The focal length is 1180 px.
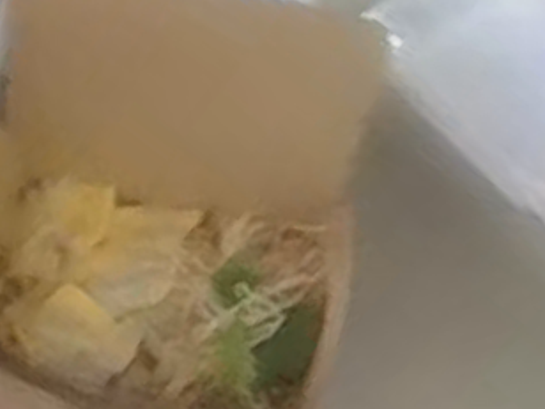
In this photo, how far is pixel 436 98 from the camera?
0.696 meters

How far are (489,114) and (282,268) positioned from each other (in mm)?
162

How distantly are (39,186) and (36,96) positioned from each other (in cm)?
5.5

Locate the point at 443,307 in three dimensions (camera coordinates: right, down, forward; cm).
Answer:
(9.9, 6.2, 72.6)

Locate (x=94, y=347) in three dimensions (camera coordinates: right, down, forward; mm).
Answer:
(-90, 73, 592)

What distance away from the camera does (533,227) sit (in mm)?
684

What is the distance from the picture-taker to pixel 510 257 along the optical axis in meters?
0.703

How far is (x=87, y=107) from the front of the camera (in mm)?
616

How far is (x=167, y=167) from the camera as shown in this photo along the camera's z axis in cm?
63.0

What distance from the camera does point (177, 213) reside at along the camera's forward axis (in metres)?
0.641

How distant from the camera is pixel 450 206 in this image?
0.688 meters

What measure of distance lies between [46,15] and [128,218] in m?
0.117

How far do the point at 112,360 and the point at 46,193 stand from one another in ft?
0.354

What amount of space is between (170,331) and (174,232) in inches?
2.29

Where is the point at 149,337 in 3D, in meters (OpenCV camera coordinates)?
(-0.064, 0.068, 0.604)

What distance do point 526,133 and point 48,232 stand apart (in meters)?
0.272

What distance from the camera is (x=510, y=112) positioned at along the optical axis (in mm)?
696

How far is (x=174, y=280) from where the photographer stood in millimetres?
605
